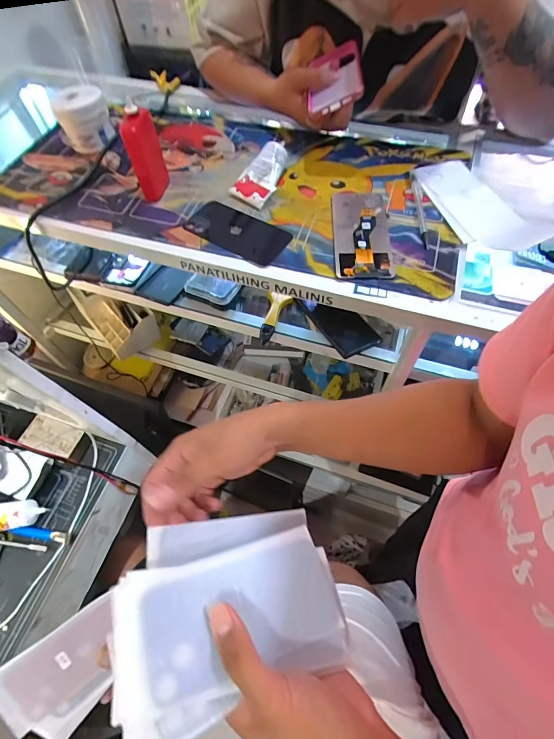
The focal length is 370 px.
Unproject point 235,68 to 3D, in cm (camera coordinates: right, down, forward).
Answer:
(-6.1, -44.4, 54.8)

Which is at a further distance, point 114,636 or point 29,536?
point 29,536

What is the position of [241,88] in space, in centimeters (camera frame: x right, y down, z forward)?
(-5.3, -42.7, 56.4)

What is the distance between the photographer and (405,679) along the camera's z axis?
399 millimetres

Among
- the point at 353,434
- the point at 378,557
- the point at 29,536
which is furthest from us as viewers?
the point at 378,557

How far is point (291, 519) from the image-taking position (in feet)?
1.19

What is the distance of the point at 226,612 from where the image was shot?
0.27 m

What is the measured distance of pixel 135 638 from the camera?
25.0 cm

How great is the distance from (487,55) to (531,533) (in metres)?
0.55

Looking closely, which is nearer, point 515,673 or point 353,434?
point 515,673

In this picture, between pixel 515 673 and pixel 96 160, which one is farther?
pixel 96 160

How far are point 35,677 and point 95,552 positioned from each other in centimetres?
23.9

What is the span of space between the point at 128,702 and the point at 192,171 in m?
0.59

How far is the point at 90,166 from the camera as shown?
558mm

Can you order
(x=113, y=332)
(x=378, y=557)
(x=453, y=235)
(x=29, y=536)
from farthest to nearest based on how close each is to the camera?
(x=378, y=557) → (x=113, y=332) → (x=29, y=536) → (x=453, y=235)

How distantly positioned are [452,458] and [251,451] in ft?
0.67

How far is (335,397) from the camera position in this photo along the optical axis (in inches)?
41.96

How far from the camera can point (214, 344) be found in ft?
3.11

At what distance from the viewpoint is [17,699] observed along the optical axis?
399 mm

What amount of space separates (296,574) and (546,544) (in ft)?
0.60

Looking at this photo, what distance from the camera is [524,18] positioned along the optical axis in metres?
0.46

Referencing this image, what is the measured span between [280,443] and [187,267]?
0.26 m

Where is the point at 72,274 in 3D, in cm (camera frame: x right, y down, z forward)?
(-37.7, -17.4, 68.4)
